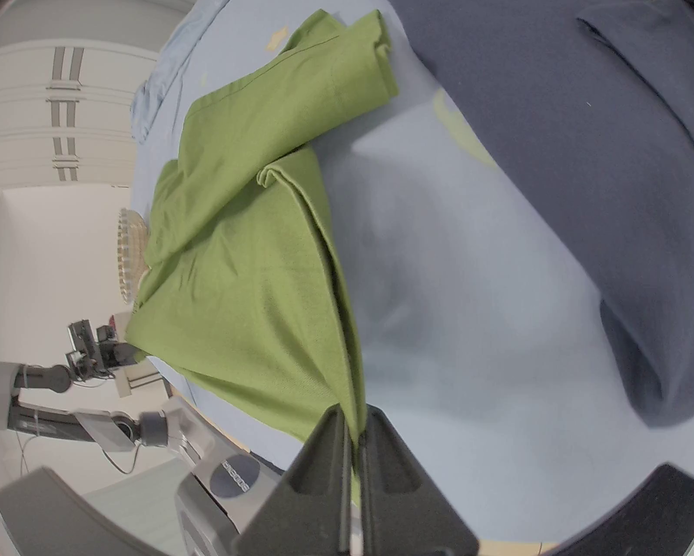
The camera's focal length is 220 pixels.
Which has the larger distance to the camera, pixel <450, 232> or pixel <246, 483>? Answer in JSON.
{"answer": "pixel <246, 483>"}
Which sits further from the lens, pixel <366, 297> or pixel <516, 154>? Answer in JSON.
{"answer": "pixel <366, 297>"}
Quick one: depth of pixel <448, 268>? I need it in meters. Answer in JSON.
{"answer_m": 0.094}
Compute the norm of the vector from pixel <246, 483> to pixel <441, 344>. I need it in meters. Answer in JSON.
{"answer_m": 0.299}
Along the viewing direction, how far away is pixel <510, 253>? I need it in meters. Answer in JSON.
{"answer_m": 0.079}
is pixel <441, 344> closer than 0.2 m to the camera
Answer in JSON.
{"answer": true}
